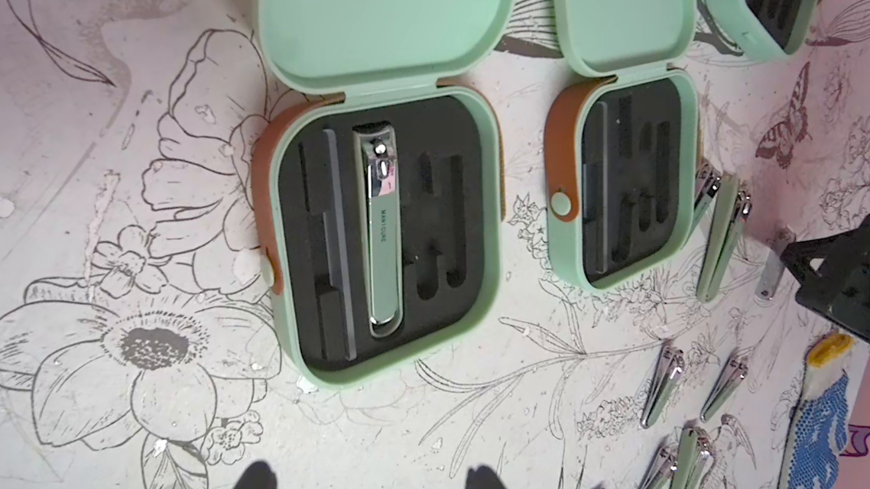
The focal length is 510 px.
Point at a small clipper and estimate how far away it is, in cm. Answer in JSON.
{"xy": [376, 144], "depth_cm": 20.1}
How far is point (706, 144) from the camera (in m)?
0.35
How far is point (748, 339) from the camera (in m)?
0.43
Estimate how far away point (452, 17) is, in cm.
19.8
